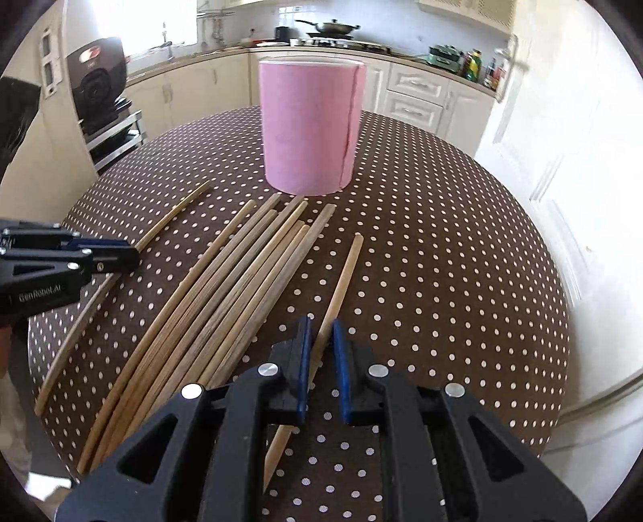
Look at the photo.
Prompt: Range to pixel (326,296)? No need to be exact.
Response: It's roughly 16 centimetres from the lens.

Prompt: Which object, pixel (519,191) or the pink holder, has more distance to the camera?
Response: pixel (519,191)

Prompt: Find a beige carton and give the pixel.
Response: I can't answer that: there isn't a beige carton in the photo.

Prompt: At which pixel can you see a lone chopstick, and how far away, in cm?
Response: (341,282), 16 centimetres

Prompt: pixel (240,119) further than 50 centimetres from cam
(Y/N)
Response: N

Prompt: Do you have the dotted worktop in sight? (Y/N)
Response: Y

